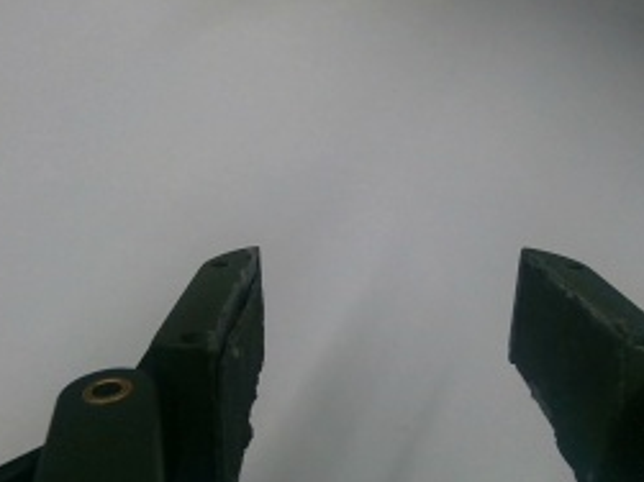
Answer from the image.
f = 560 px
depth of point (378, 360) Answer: 0.195 m.
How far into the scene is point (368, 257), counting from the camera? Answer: 0.219 m.
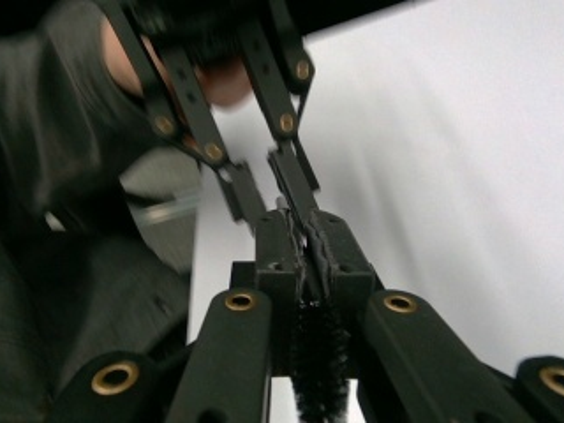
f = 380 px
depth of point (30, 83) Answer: 0.261 m.
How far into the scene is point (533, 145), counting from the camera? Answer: 0.260 m.
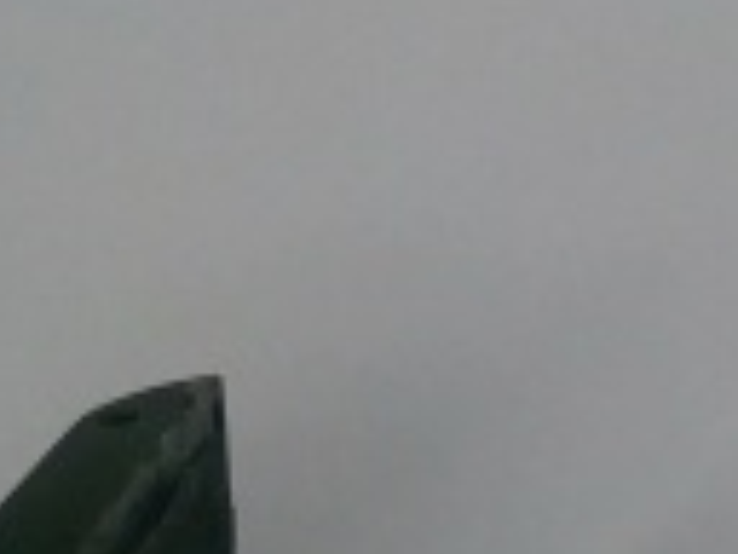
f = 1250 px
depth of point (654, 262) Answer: 0.192 m.
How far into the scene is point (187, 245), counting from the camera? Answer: 0.194 m.
